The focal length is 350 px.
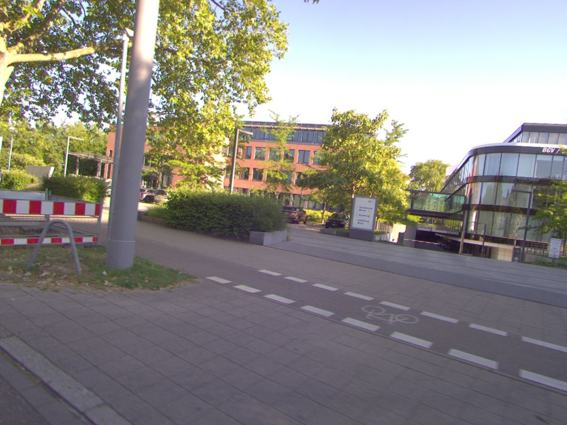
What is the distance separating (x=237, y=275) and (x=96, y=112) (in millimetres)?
13784

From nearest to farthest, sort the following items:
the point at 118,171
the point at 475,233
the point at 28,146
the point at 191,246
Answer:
the point at 118,171 < the point at 191,246 < the point at 475,233 < the point at 28,146

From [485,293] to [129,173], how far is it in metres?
7.82

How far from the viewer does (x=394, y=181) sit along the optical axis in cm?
2548

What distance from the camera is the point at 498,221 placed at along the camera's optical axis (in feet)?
146

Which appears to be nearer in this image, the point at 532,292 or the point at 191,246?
the point at 532,292

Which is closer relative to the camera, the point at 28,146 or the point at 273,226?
the point at 273,226

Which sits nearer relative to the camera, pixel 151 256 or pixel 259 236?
pixel 151 256

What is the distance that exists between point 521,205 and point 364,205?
3448cm

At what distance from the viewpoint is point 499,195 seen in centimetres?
4472

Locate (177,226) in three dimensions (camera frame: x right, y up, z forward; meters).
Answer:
(-4.29, -0.54, 14.41)

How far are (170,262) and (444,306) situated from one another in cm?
559

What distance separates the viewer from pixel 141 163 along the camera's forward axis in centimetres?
626

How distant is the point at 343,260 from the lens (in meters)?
10.7

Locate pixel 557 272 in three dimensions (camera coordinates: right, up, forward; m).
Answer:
(12.31, -2.58, 15.08)

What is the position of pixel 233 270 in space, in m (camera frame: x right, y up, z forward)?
(-1.08, -1.21, 7.61)

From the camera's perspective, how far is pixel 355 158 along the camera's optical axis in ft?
73.2

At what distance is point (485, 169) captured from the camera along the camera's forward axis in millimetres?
46195

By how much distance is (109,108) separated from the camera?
16593mm

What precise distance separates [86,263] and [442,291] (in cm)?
722

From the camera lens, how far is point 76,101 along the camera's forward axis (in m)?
18.2

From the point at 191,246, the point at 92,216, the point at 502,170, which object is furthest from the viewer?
the point at 502,170

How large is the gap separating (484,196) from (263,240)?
44.1 m
